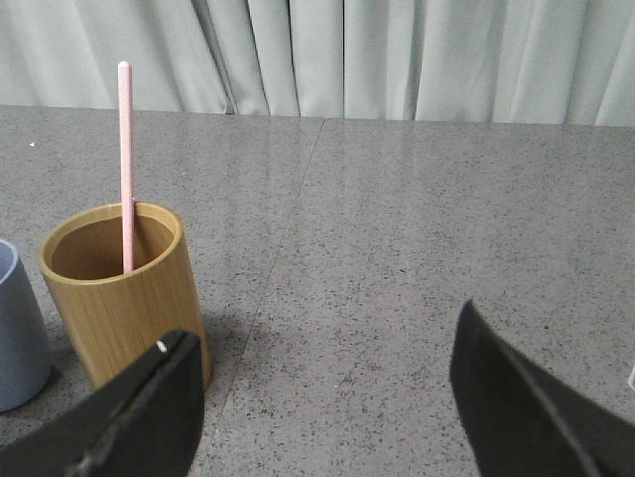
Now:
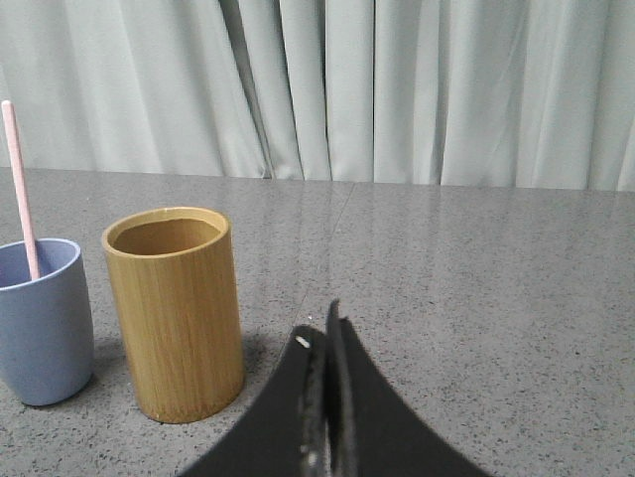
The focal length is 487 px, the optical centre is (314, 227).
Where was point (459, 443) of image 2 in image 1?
[428, 437]
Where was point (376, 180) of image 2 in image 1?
[347, 115]
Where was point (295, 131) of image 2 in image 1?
[257, 62]
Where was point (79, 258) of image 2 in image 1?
[18, 262]
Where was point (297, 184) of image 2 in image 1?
[262, 121]
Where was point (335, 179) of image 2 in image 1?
[304, 114]
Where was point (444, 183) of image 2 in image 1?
[418, 118]
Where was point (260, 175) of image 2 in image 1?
[221, 110]
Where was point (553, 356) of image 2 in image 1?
[522, 331]
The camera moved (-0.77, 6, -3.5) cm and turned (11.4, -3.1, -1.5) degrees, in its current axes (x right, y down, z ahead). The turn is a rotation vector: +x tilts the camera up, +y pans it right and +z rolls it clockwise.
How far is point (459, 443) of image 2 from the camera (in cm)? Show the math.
In image 1: (428, 437)
Lens distortion: small
With the camera's turn undone = (428, 437) rotated by (-11.4, 3.1, 1.5) degrees = (464, 573)
Shift in y = 573 - 443 = 130 px
Pixels from centre = 573 - 227 = 346 px
Depth = (focal length * move down - pixels from centre * move ahead) / shift = (487 * 6 - 346 * (-3.5)) / 130 = (2922 - (-1211)) / 130 = 4133 / 130 = 31.8 cm
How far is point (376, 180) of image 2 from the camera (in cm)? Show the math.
In image 1: (347, 115)
Lens distortion: small
With the camera's turn undone = (347, 115) rotated by (-11.4, 3.1, 1.5) degrees = (374, 215)
Shift in y = 215 - 180 = 35 px
Pixels from centre = 215 - 227 = -12 px
Depth = (focal length * move down - pixels from centre * move ahead) / shift = (487 * 6 - (-12) * (-3.5)) / 35 = (2922 - 42) / 35 = 2880 / 35 = 82.3 cm
